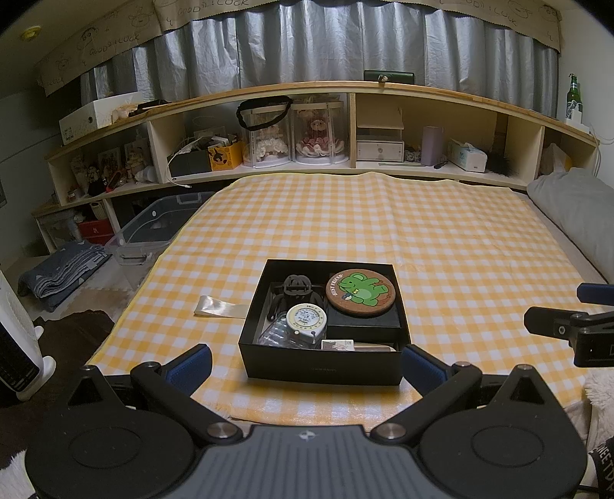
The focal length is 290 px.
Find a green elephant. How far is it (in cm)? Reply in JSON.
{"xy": [359, 288], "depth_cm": 39.9}
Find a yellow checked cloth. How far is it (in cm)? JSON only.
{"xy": [472, 255], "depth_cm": 54.6}
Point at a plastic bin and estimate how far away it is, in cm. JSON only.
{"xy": [148, 234], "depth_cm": 92.9}
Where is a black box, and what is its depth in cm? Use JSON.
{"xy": [267, 362], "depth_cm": 32.4}
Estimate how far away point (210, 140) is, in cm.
91.0
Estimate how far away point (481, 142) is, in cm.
93.4
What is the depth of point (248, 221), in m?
0.660
